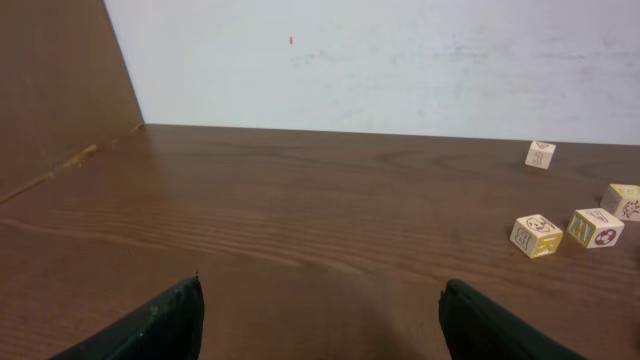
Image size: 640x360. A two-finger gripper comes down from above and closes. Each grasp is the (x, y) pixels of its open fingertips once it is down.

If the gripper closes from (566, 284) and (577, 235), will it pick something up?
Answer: No

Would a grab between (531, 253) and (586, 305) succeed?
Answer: No

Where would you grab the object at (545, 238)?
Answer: [[511, 223], [556, 264]]

